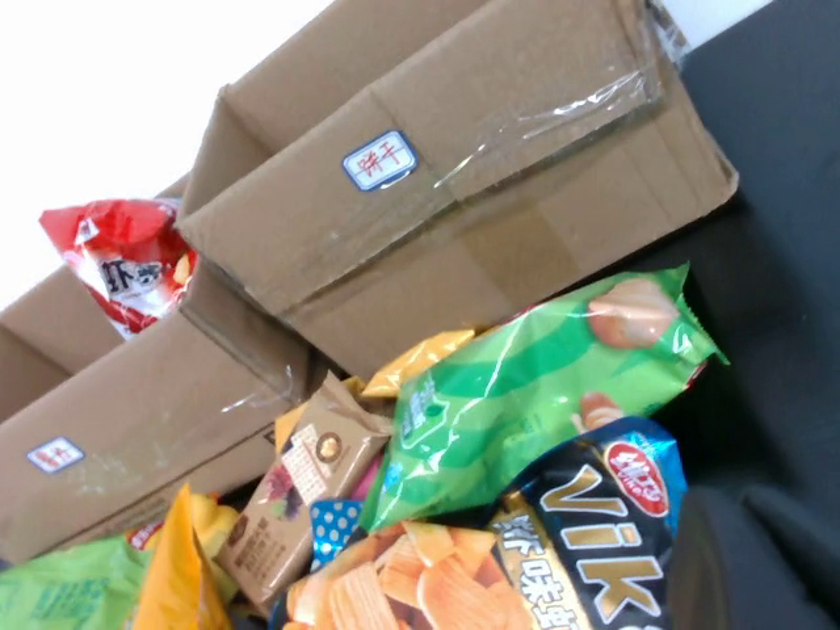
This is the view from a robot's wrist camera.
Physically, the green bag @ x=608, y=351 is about 17 centimetres in length.
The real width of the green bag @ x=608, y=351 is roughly 6 centimetres.
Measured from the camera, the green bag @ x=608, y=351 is 36 centimetres away.
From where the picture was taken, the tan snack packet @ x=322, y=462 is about 46 centimetres away.
